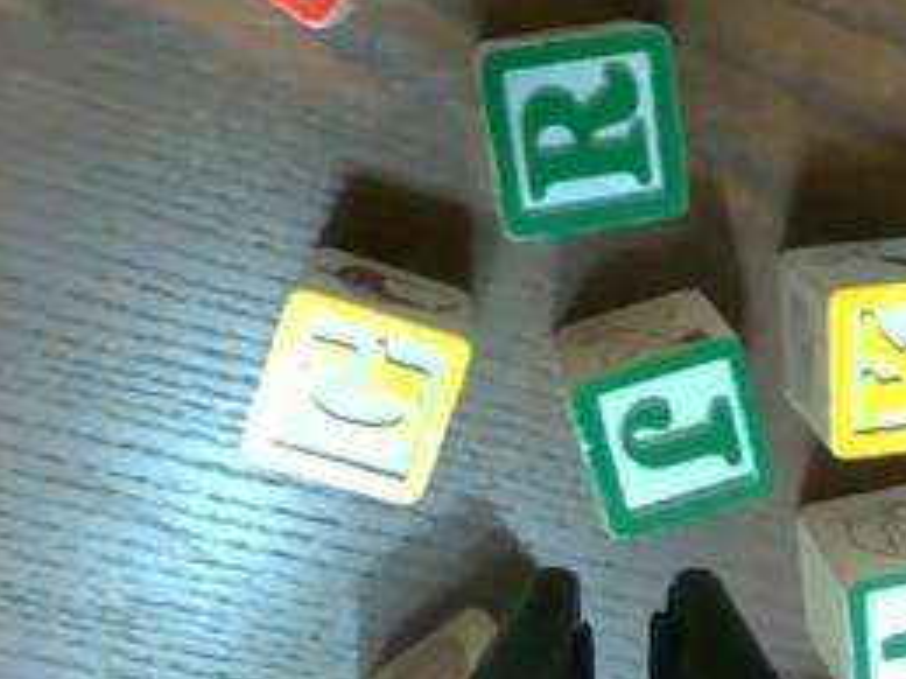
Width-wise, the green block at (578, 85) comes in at 29 millimetres.
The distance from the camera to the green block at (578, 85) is 175 millimetres.
